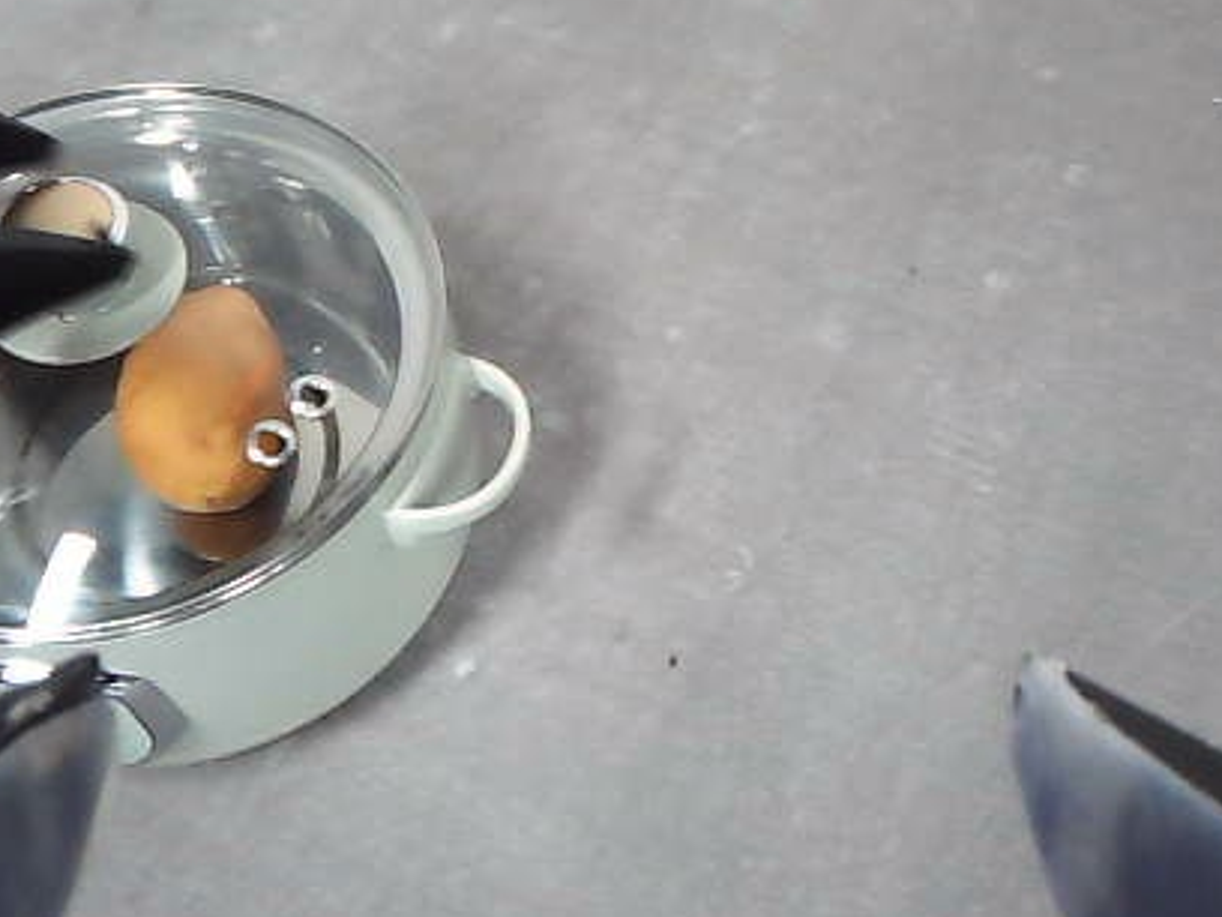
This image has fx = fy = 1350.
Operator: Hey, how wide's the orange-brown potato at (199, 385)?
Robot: roughly 60 mm
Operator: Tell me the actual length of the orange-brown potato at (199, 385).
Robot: roughly 87 mm
